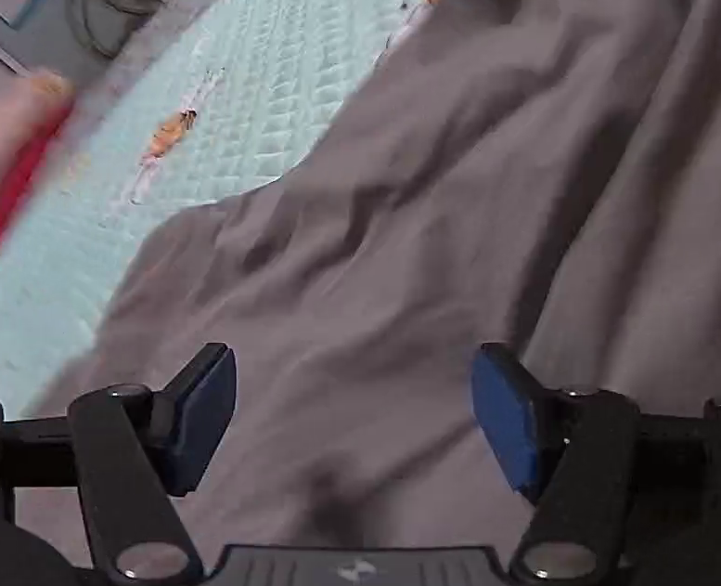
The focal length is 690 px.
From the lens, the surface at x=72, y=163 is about 101.8 cm away.
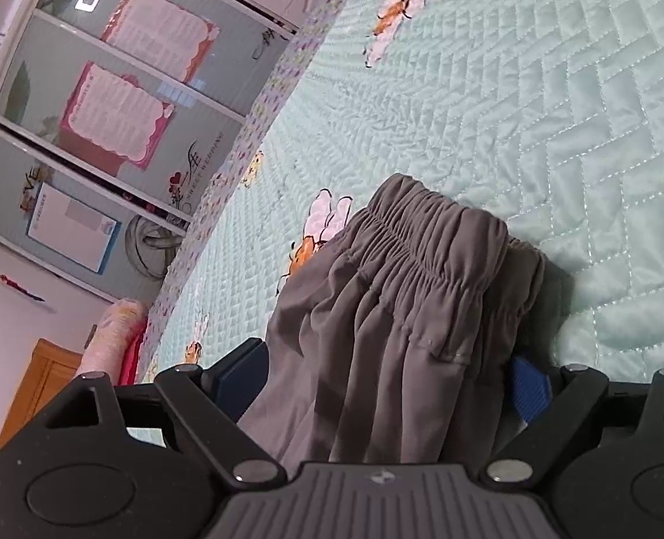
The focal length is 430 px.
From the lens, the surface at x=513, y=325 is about 11.4 cm away.
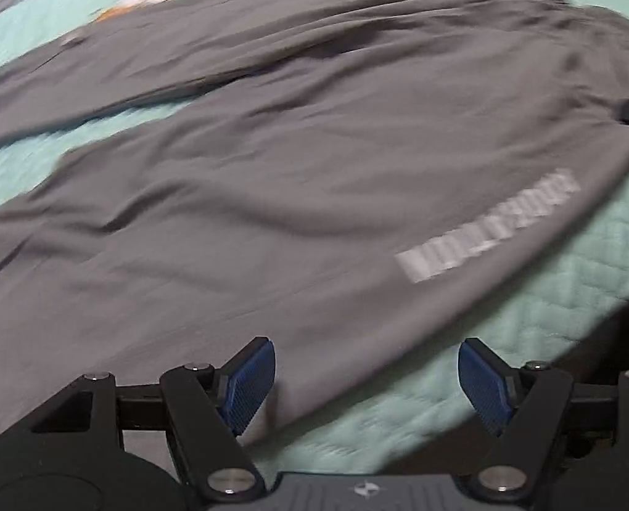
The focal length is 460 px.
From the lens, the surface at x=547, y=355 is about 18.2 cm away.
